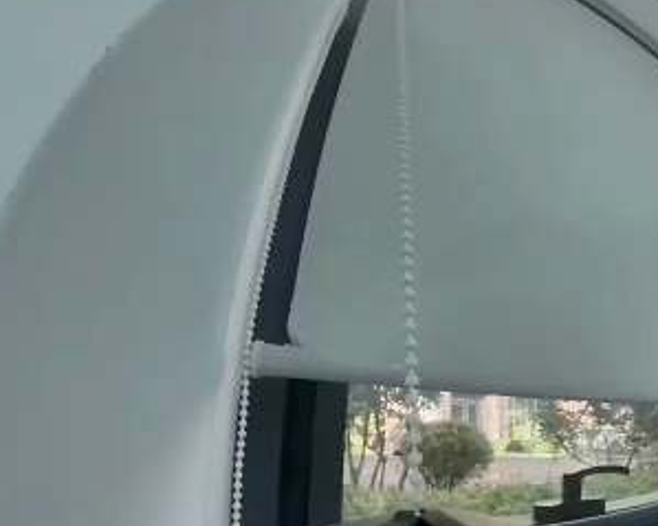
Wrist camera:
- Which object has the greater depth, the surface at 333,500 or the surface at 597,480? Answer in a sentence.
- The surface at 597,480 is farther.
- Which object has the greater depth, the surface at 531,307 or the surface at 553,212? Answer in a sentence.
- The surface at 553,212 is farther.
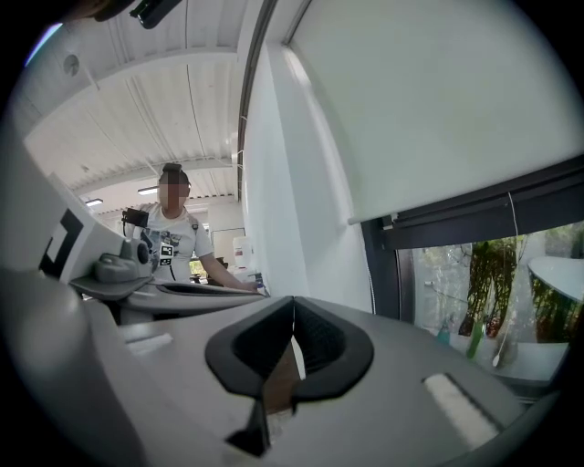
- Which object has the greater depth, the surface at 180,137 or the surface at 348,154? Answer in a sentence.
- The surface at 180,137 is farther.
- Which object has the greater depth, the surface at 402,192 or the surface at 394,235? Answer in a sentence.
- The surface at 394,235 is farther.
